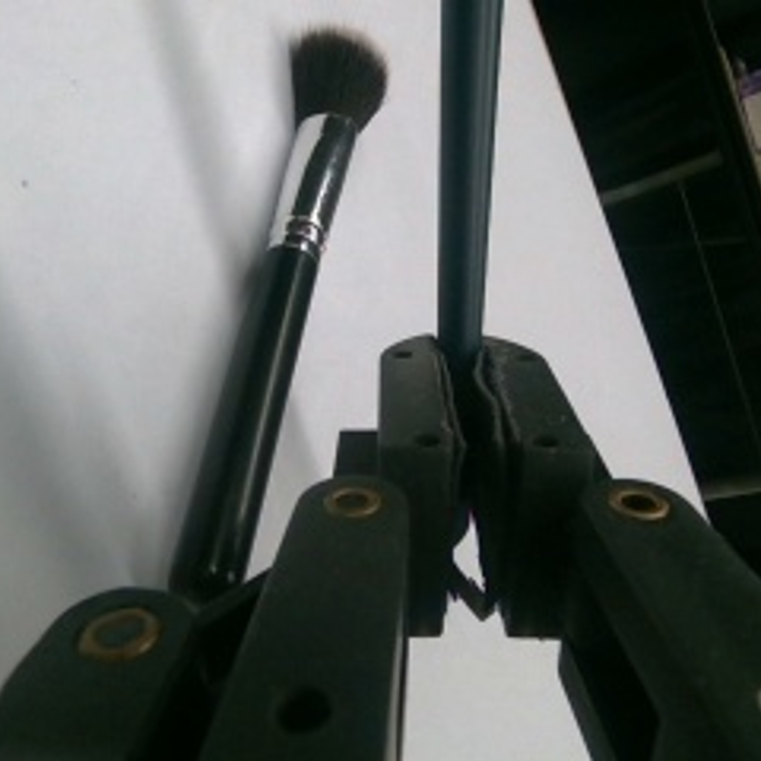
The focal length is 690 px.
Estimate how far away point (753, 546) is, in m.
1.884
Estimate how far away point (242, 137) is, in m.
0.159
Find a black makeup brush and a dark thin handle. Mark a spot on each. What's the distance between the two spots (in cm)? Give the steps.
Black makeup brush: pixel (340, 74), depth ≈ 17.4 cm
Dark thin handle: pixel (214, 550), depth ≈ 11.1 cm
Gap in the image plane ≈ 10.6 cm
Depth gap = 17.4 − 11.1 = 6.3 cm
Total distance = √(gap in the image plane² + depth gap²) = √(10.6² + 6.3²) = 12.3 cm
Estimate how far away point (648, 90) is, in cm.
158.7
